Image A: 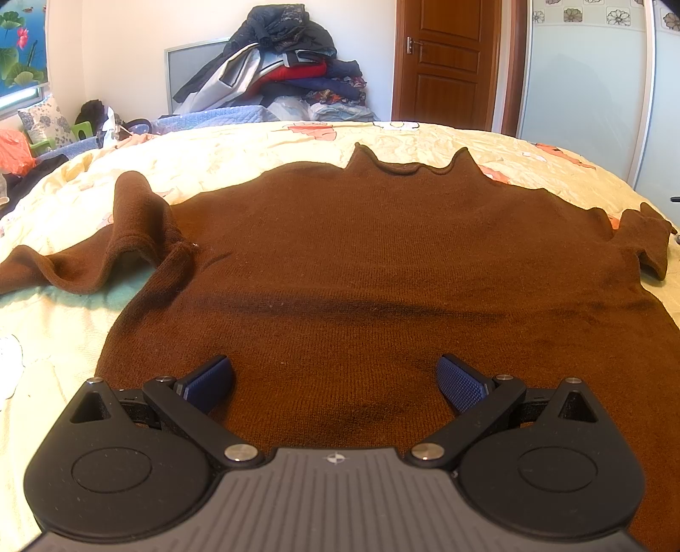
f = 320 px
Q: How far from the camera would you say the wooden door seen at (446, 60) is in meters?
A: Approximately 1.932 metres.
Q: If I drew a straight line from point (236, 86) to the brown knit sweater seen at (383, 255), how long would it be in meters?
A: Approximately 1.765 metres.
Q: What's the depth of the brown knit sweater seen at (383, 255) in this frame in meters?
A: Approximately 0.220 metres.
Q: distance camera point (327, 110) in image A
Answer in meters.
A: Approximately 1.812 metres.
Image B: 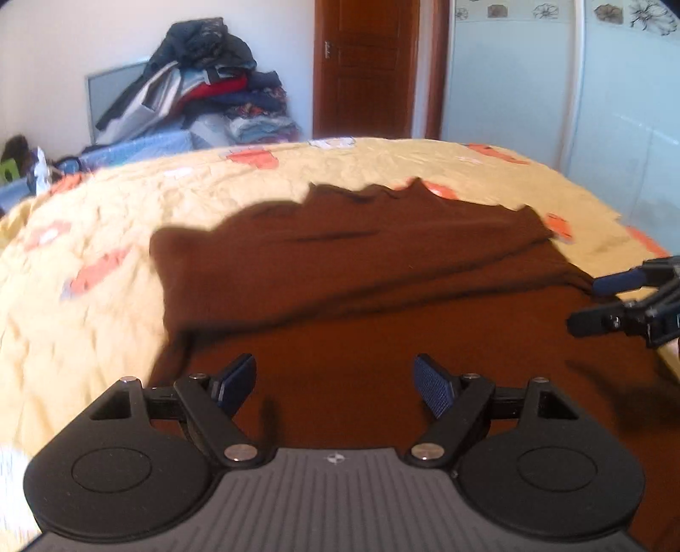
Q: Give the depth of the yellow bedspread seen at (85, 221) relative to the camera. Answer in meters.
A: Approximately 0.347 metres.
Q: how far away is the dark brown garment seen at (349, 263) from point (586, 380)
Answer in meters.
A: Approximately 0.216 metres.
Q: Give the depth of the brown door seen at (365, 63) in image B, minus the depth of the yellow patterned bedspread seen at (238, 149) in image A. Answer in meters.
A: 1.645 metres.
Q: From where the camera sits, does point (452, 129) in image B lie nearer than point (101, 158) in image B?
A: No.
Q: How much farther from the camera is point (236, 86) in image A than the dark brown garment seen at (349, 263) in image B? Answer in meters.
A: 1.207 metres.
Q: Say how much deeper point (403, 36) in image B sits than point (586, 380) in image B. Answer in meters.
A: Approximately 1.830 metres.
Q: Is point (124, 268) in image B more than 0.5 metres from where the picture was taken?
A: No.
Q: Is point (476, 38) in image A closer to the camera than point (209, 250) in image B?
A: No.
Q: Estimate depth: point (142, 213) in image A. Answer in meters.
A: Approximately 0.196 metres.
